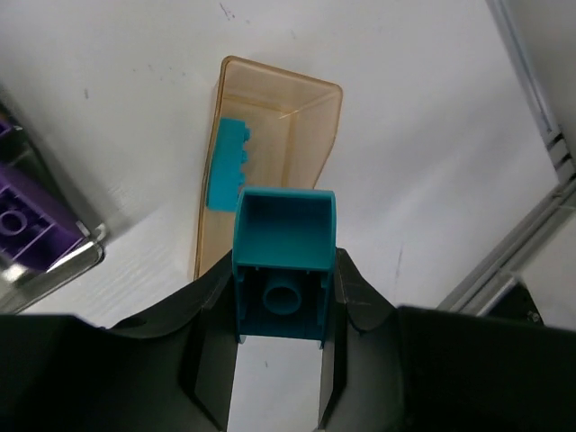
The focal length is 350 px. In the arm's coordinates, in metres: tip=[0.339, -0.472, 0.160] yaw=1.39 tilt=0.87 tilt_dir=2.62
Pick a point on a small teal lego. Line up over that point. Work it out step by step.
Small teal lego: pixel (227, 179)
Spot straight below the gripper: (273, 258)
Gap right in the picture ~ 0.001 m
Gap up in the picture ~ 0.036 m
Picture right, in the arm's axes = (cos(yaw), sin(yaw)) = (cos(1.39), sin(1.39)) = (0.180, 0.984)
Picture up, in the arm's axes = (-sin(yaw), cos(yaw)) = (-0.984, 0.180)
Move = gap right * picture right + gap up * picture up = 0.001 * (0.180, 0.984) + 0.036 * (-0.984, 0.180) = (-0.035, 0.007) m
Target = tip + move = (0.339, -0.472) + (-0.035, 0.007) = (0.304, -0.465) m
Length of the move = sqrt((-0.035)**2 + 0.007**2) = 0.036 m
Lined up before the move (within 0.02 m)? 0.036 >= 0.02, so no
